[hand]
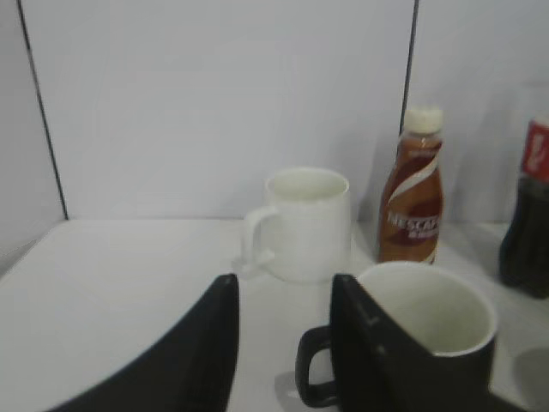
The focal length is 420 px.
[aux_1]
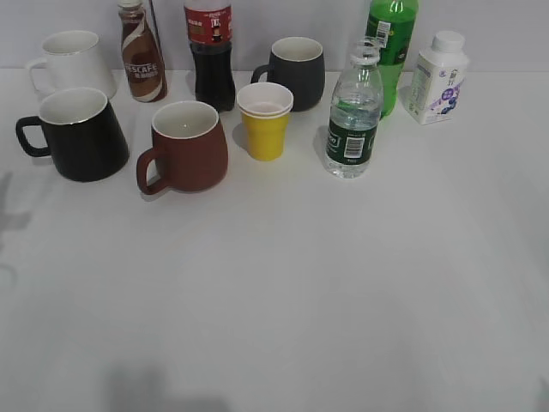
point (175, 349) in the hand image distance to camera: 79 mm
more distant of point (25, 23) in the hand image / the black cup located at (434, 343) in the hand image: point (25, 23) in the hand image
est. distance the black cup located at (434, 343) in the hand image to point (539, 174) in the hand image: 176 mm
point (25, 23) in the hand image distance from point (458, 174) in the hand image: 483 mm
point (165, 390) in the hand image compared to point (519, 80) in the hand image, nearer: point (165, 390) in the hand image
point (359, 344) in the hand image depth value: 86 mm
